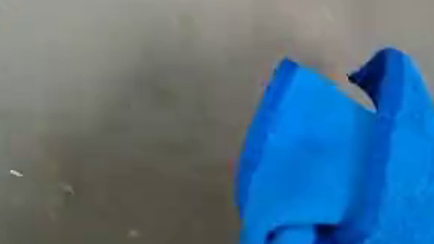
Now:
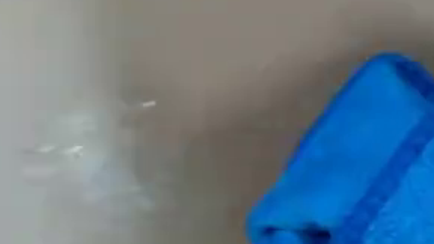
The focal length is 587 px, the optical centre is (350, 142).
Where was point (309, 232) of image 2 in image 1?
moved
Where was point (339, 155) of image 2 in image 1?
moved
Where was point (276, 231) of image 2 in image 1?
moved
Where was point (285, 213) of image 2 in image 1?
moved
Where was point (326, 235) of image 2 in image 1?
moved
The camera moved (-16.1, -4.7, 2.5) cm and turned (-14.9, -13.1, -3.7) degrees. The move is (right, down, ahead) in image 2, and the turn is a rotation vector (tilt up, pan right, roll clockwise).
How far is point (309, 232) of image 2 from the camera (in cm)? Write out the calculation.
In image 1: it moved, so can't triangulate
Estimated depth ≈ 13.7 cm
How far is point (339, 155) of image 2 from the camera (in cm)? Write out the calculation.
In image 1: it moved, so can't triangulate
Estimated depth ≈ 14.0 cm
